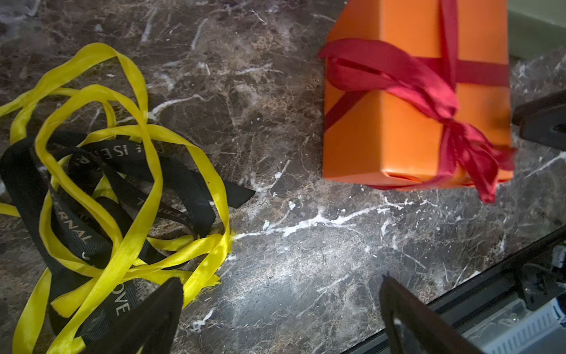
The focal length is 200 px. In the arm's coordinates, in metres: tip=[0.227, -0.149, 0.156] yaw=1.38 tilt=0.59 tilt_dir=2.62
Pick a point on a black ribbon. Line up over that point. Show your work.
Black ribbon: pixel (183, 186)
Where the gripper would land: (254, 232)
Offset right in the image ≈ -0.080 m
Offset up in the image ≈ 0.052 m
Image right, in the arm's axes = (cos(yaw), sin(yaw)) = (cos(1.38), sin(1.38)) = (0.190, 0.982)
Image up, in the arm's axes = (-sin(yaw), cos(yaw)) = (-0.982, 0.190)
Move = offset right · image right + offset up · image up = -0.080 · (0.190, 0.982) + 0.052 · (-0.982, 0.190) = (-0.066, -0.069) m
Target = tip + move = (0.227, -0.149) + (-0.066, -0.069) = (0.161, -0.218) m
Distance to move = √((-0.066)² + (-0.069)²) = 0.095 m
Lined up to begin with (within 0.02 m)? 0.095 ≥ 0.02, so no
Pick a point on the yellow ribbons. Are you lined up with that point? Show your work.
Yellow ribbons: pixel (128, 245)
Where the gripper would land: (254, 232)
Offset right in the image ≈ -0.115 m
Offset up in the image ≈ 0.000 m
Image right, in the arm's axes = (cos(yaw), sin(yaw)) = (cos(1.38), sin(1.38)) = (0.190, 0.982)
Image up, in the arm's axes = (-sin(yaw), cos(yaw)) = (-0.982, 0.190)
Move = offset right · image right + offset up · image up = -0.115 · (0.190, 0.982) + 0.000 · (-0.982, 0.190) = (-0.022, -0.113) m
Target = tip + move = (0.227, -0.149) + (-0.022, -0.113) = (0.205, -0.262) m
Distance to move = √((-0.022)² + (-0.113)²) = 0.115 m
Lined up (within 0.02 m)? 0.115 ≥ 0.02, so no
